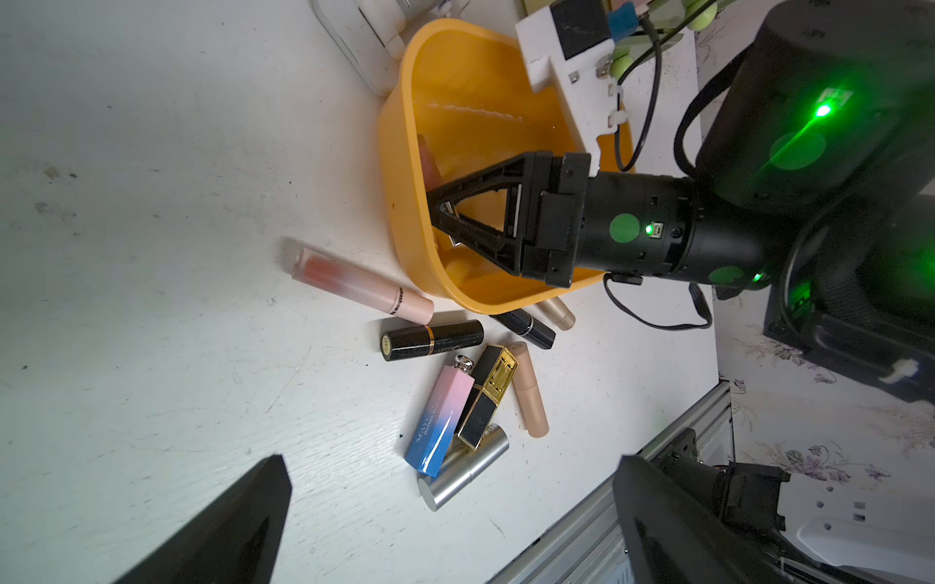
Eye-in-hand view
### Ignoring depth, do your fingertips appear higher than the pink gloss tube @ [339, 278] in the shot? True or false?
False.

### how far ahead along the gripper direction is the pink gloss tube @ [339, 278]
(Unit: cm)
Roughly 11.4 centimetres.

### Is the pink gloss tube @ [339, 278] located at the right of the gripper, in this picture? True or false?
False.

